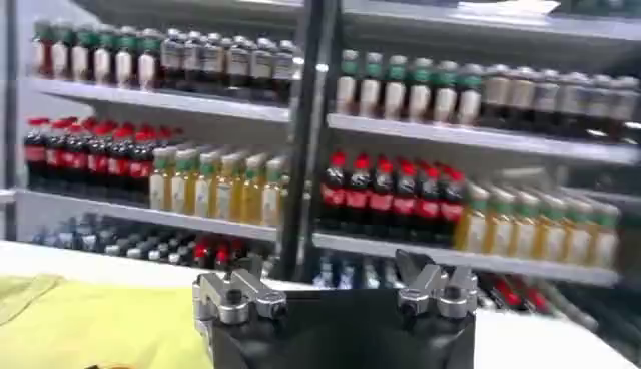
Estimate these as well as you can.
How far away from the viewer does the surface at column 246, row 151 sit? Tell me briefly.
About 1202 millimetres.

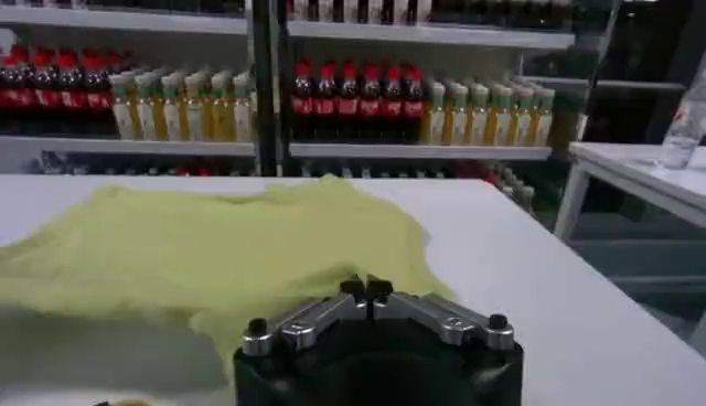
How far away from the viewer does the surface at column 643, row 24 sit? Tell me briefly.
About 1909 millimetres.

